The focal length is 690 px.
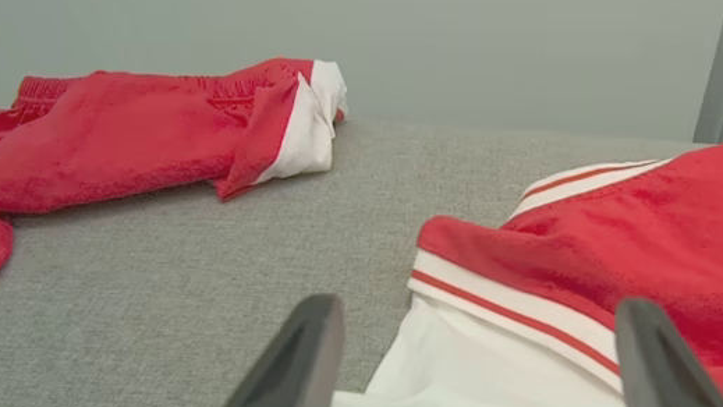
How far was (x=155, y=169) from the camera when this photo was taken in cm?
35.3

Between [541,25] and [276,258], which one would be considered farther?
[541,25]

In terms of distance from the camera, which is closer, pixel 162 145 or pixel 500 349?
pixel 500 349

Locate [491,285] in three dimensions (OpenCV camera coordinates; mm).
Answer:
(51, 32, 263)

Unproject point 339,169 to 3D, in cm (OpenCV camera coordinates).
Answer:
(-1.2, -1.9, 39.7)

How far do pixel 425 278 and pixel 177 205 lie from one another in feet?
0.488

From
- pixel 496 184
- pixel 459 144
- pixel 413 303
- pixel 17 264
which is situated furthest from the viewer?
pixel 459 144

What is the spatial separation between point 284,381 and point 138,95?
327 mm

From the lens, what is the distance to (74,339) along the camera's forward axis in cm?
27.4

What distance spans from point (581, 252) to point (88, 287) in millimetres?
206

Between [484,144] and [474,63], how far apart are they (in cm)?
34.1

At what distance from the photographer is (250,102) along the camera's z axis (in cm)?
39.4

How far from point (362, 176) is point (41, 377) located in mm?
191

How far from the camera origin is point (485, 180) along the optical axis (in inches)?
15.02

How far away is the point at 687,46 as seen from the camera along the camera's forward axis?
0.710m

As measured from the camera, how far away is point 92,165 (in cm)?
34.8

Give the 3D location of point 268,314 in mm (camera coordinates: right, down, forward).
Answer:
(-37, 45, 279)

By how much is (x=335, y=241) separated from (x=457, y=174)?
0.098 meters

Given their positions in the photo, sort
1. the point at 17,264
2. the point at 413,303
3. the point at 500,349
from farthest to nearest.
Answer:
1. the point at 17,264
2. the point at 413,303
3. the point at 500,349

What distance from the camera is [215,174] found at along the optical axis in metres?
0.364

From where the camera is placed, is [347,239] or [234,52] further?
[234,52]

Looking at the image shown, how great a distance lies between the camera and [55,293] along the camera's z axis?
11.86 inches

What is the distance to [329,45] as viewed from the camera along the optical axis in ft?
2.512
